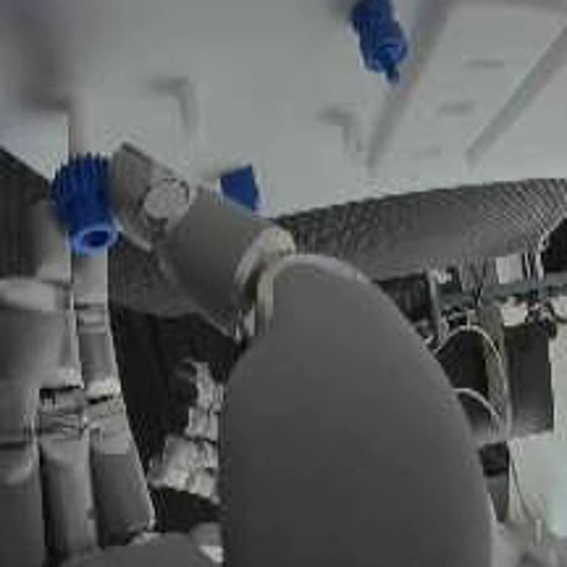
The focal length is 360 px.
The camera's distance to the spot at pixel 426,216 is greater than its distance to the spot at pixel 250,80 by 212 mm.
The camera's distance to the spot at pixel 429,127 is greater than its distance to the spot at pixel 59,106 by 66 mm.
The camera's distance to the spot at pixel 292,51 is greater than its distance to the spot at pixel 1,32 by 48 mm.
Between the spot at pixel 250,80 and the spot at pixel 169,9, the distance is 42 mm.
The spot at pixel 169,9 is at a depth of 86 mm.
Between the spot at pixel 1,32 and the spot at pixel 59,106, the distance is 36 mm.
